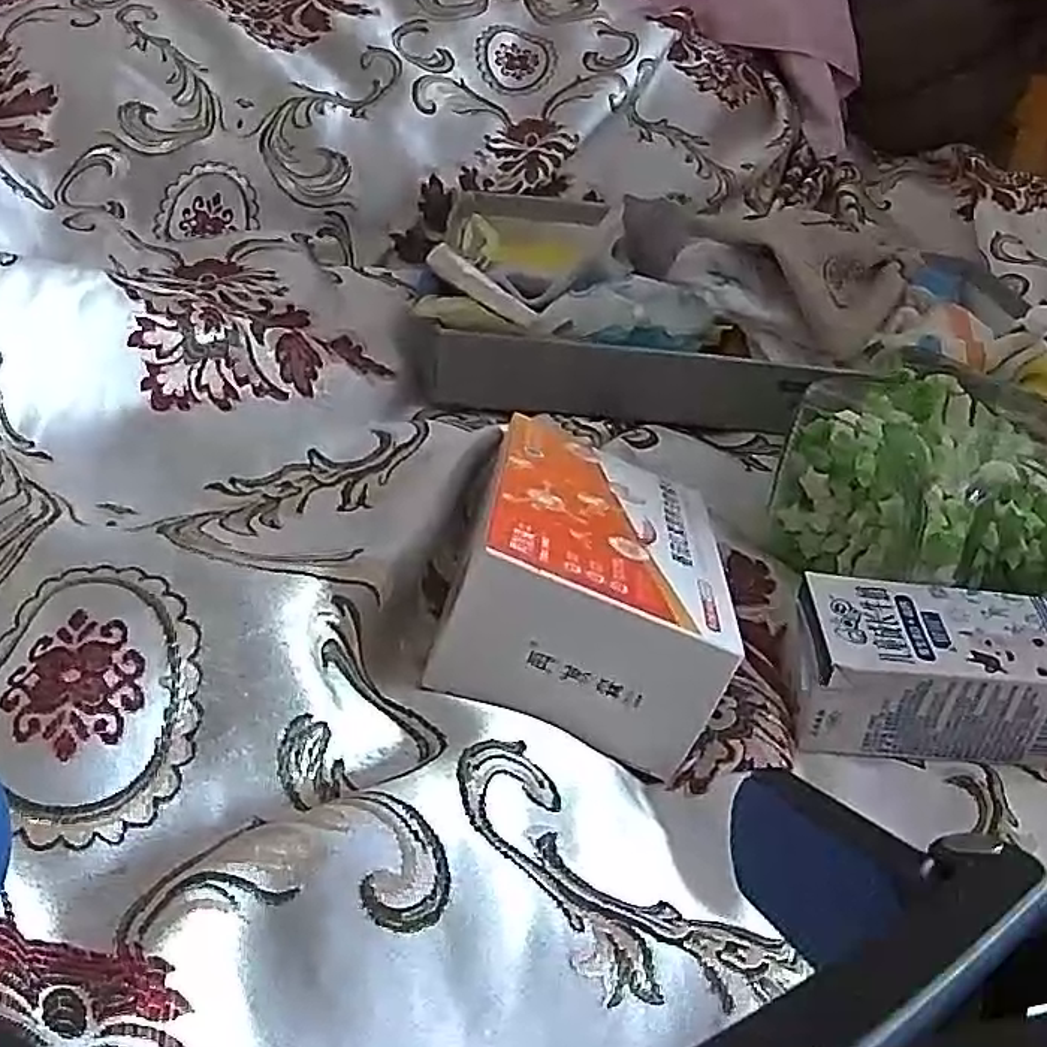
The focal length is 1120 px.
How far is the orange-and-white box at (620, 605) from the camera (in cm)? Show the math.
True size: about 7.8 cm
Opposite edges: (467, 546), (743, 653)
Apparent size = sqrt((743 - 467)^2 + (653 - 546)^2) = 296 px
Distance = focal length * true size / apparent size = 1120 * 7.8 / 296 = 29.5 cm
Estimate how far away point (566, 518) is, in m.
0.320
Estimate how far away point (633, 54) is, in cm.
76.4
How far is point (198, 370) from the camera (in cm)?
43.8
